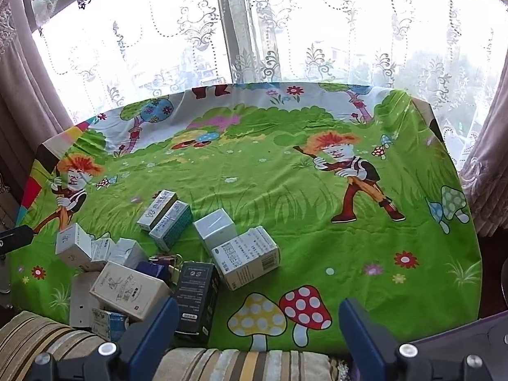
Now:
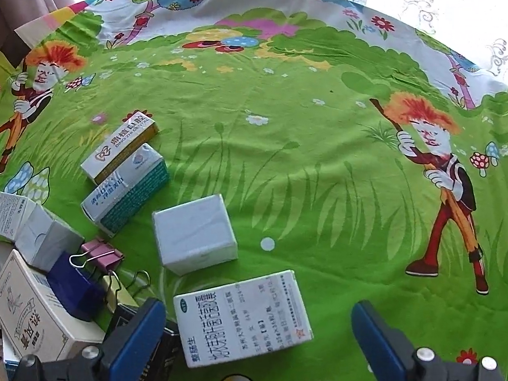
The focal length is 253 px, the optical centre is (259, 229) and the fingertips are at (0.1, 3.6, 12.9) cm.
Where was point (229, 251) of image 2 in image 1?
[232, 227]
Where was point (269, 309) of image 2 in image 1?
[254, 240]
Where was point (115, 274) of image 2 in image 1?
[175, 264]
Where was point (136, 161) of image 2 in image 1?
[175, 208]
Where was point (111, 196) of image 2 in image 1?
[167, 225]
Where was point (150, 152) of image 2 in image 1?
[181, 203]
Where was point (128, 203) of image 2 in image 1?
[175, 230]
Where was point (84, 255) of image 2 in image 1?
[154, 258]
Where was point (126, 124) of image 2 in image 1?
[159, 197]
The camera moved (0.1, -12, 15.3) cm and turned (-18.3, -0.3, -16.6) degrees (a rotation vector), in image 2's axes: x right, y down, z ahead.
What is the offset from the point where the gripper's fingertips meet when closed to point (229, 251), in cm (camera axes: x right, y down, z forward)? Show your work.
Same point in image 1: (232, 227)
Lens distortion: small
Corrected for the turn = (232, 227) rotated by (18.3, 0.3, 16.6) degrees = (246, 136)
Shift in y = 136 - 251 = -115 px
Pixels from centre = 136 - 229 = -93 px
Depth = (focal length * move down - pixels from centre * move ahead) / shift = (253 * (-12) - (-93) * 15.3) / (-115) = (-3036 - (-1422.9)) / (-115) = -1613.1 / (-115) = 14.0 cm
Right of the camera = (x - centre x) * depth / focal length = (229 - 259) * 14.0 / 253 = -1.7 cm
Down from the camera = (y - centre y) * depth / focal length = (251 - 229) * 14.0 / 253 = 1.2 cm
Offset = (right, down, depth) - fingertips = (-1.7, 1.2, 14.0) - (0.1, 3.6, 12.9) = (-1.8, -2.4, 1.1) cm
Is that point where the fingertips would close? no
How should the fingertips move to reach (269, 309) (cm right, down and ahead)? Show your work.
Same point in image 1: (254, 240)
Lens distortion: small
Corrected for the turn = (254, 240) rotated by (18.3, 0.3, 16.6) degrees = (264, 157)
Shift in y = 157 - 309 = -152 px
Pixels from centre = 157 - 229 = -72 px
Depth = (focal length * move down - pixels from centre * move ahead) / shift = (253 * (-12) - (-72) * 15.3) / (-152) = (-3036 - (-1101.6)) / (-152) = -1934.4 / (-152) = 12.7 cm
Right of the camera ~ 0.5 cm
Down from the camera ~ 4.2 cm
Offset = (right, down, depth) - fingertips = (0.5, 4.2, 12.7) - (0.1, 3.6, 12.9) = (0.4, 0.6, -0.2) cm
Is that point where the fingertips would close? yes
